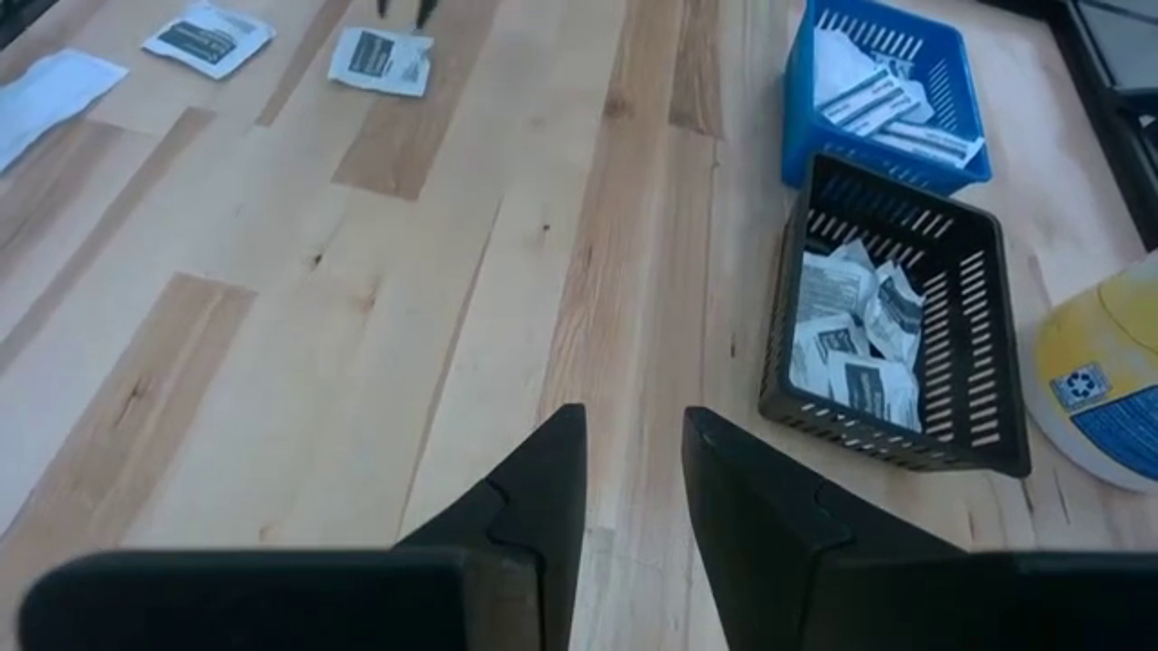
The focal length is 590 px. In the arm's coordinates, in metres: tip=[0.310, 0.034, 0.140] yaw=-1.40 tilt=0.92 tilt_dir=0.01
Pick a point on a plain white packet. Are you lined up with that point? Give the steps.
Plain white packet: pixel (69, 78)
Spot straight below the gripper: (534, 568)
Offset right in the picture ≈ -0.255 m
Offset up in the picture ≈ 0.231 m
Picture right, in the arm's axes = (cos(yaw), sin(yaw)) = (cos(-1.40), sin(-1.40)) = (0.170, -0.985)
Picture up, in the arm's axes = (-sin(yaw), cos(yaw)) = (0.985, 0.170)
Move = offset right · picture right + offset up · picture up = -0.255 · (0.170, -0.985) + 0.231 · (0.985, 0.170) = (0.184, 0.290) m
Goal = tip + move = (0.310, 0.034) + (0.184, 0.290) = (0.494, 0.324) m
Distance to move = √(0.184² + 0.290²) = 0.343 m
Lined up (within 0.02 m)? 0.343 ≥ 0.02, so no
